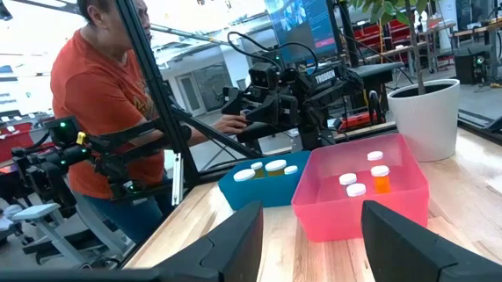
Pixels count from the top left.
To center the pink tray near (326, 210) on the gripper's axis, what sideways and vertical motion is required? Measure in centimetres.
5.6 right and 15.7 down
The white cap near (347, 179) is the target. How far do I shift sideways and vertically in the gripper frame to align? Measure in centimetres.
9.7 right and 13.4 down
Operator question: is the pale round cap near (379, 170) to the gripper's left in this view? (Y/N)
N.
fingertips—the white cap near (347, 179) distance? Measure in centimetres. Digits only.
35.5
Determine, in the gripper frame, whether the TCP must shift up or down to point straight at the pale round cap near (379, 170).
down
